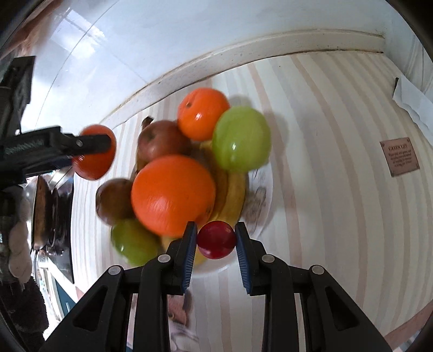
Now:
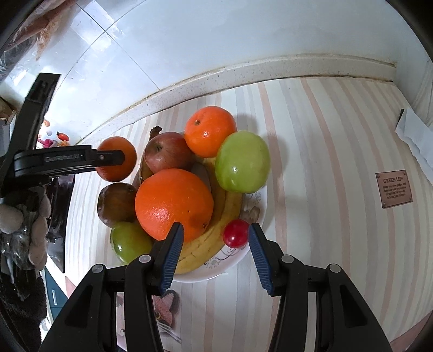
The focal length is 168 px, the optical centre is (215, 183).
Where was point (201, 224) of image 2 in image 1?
[204, 210]
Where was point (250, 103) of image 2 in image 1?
[242, 84]
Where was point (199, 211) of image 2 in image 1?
[200, 196]
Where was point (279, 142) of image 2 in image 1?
[277, 119]
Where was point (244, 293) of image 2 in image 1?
hidden
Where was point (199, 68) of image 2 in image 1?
[185, 56]
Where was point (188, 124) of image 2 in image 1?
[180, 109]
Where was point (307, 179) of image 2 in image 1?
[311, 153]
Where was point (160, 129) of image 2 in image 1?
[151, 119]
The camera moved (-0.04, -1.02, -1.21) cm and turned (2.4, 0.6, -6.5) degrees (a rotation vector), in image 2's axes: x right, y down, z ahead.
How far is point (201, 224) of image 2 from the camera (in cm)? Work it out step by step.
Match in image 1: (204, 210)
Lens distortion: small
Without the rotation = (204, 210) rotated by (-2.4, -0.6, 6.5) degrees = (199, 216)
Disparity in y = 216 - 224 = -8 px, too small to triangulate
Estimated depth ~ 14.7 cm
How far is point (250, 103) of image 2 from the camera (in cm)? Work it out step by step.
Match in image 1: (242, 84)
Lens distortion: too large to triangulate
Estimated depth ~ 25.8 cm
